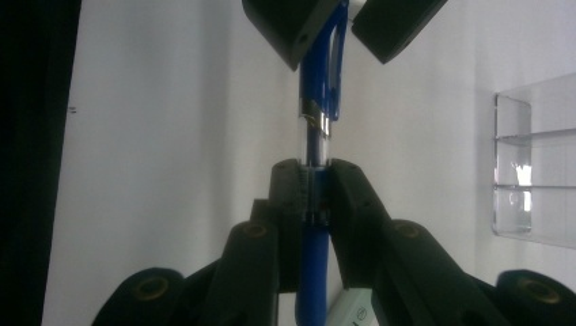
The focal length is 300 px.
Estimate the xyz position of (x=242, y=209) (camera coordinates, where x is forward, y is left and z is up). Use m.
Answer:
(0.160, 0.024, -0.025)

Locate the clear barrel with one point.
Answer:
(315, 122)

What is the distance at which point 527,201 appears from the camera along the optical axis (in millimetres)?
231

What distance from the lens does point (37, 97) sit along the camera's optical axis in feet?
0.410

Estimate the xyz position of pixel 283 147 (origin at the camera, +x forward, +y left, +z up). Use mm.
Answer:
(172, 2, 10)

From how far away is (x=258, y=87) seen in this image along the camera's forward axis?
0.166 metres

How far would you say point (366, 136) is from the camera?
19.8 centimetres

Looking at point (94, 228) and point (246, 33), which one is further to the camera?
point (246, 33)

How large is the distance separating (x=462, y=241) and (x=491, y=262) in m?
0.043

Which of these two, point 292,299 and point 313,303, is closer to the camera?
point 313,303

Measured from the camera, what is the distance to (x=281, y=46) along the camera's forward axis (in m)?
0.078

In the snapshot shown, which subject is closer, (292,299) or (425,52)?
(292,299)

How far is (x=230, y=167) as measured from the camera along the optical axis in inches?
6.23

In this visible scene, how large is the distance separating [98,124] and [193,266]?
3.22 inches

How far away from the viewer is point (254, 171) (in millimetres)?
164

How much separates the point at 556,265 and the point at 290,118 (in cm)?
32.2

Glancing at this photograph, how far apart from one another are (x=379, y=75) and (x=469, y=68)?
0.332ft

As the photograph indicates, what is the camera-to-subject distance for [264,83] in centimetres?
16.8
